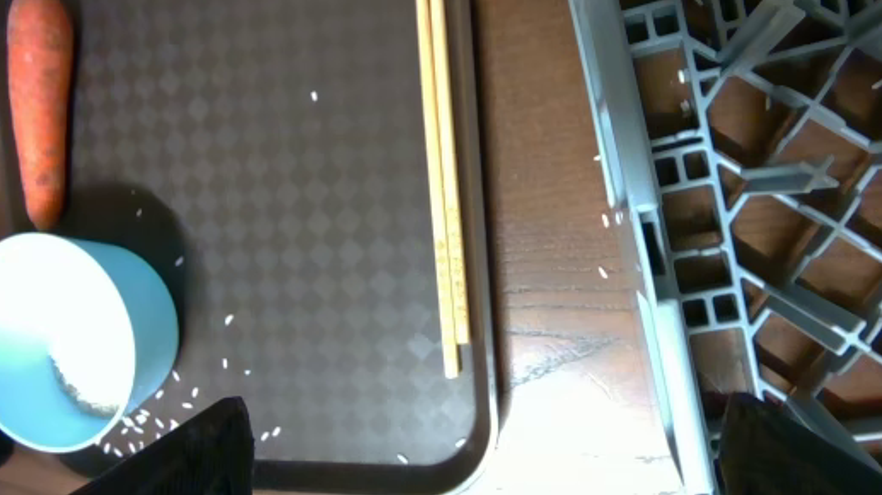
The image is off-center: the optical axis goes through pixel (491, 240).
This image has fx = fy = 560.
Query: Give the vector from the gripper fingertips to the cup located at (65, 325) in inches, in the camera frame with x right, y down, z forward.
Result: (-10.3, 0.7, 9.5)
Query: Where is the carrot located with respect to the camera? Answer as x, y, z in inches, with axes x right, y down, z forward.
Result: (-10.0, -4.7, 12.2)
